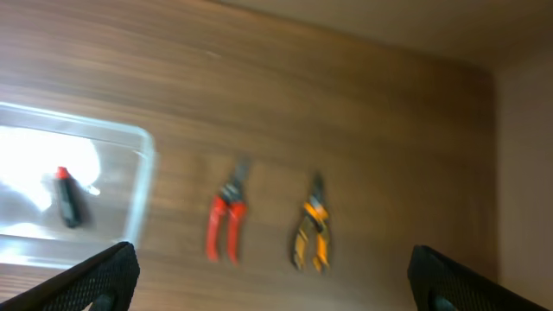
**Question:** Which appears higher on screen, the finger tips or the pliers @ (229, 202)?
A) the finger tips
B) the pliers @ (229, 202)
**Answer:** B) the pliers @ (229, 202)

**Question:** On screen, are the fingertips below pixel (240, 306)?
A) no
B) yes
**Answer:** A) no

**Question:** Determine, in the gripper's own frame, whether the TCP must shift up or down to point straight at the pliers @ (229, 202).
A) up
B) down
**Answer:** B) down

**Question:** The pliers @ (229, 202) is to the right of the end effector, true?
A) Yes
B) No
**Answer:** B) No

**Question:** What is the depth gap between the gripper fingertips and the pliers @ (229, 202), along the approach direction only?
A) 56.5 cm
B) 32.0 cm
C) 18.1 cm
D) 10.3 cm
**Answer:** B) 32.0 cm

